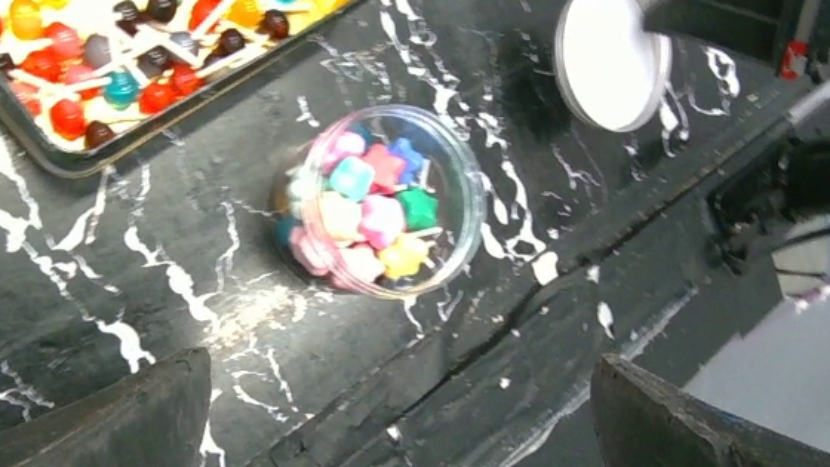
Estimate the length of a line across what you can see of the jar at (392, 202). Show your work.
Actual span: about 9.8 cm
Opposite edges: (271, 202), (485, 202)
Span in the image = 485 - 271 = 214 px
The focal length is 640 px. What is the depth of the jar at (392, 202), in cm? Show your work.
Depth = focal length * actual span / span in the image = 640 * 9.8 / 214 = 29.3 cm
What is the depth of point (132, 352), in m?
0.277
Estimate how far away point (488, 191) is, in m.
0.370
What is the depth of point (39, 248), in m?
0.258
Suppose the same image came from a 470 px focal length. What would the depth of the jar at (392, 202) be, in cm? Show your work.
Depth = focal length * actual span / span in the image = 470 * 9.8 / 214 = 21.5 cm
